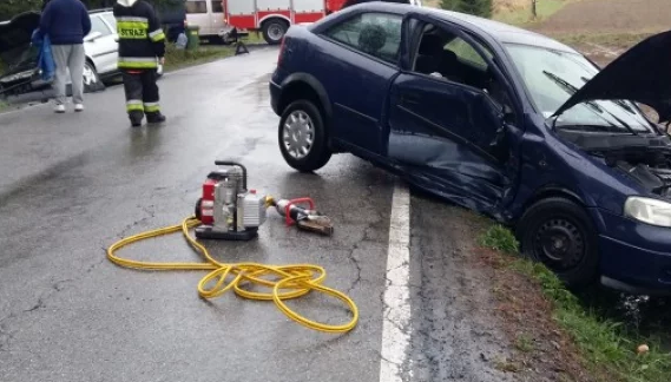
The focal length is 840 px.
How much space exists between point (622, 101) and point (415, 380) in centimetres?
381

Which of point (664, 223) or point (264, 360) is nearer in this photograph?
point (264, 360)

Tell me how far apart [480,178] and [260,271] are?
6.89ft

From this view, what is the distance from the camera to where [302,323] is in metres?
4.54

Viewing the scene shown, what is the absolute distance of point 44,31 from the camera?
12.4 metres

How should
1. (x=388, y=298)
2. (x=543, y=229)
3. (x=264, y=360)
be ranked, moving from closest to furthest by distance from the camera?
(x=264, y=360) < (x=388, y=298) < (x=543, y=229)

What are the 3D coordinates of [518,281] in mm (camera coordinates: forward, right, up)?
(5520, 1216, -600)

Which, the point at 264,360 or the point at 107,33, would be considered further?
the point at 107,33

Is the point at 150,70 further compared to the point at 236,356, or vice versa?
the point at 150,70

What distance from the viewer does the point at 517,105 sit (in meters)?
6.24

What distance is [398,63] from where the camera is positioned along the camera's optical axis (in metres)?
7.15

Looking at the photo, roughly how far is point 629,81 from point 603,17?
145ft

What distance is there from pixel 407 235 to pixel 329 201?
1099 mm

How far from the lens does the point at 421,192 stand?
7358mm

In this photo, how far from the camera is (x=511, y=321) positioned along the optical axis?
482 cm

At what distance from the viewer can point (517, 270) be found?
18.7ft

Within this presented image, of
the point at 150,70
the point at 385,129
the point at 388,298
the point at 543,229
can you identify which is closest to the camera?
the point at 388,298

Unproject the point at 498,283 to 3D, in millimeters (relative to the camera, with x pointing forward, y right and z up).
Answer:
(5397, 1058, -601)

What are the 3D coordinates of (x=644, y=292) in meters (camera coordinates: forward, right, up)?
(5.56, 2.08, -0.69)

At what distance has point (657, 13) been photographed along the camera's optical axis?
47.3 metres

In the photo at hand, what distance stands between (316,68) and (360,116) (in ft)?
2.38

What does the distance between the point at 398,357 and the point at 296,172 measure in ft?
13.2

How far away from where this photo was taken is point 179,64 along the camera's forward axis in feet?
79.5
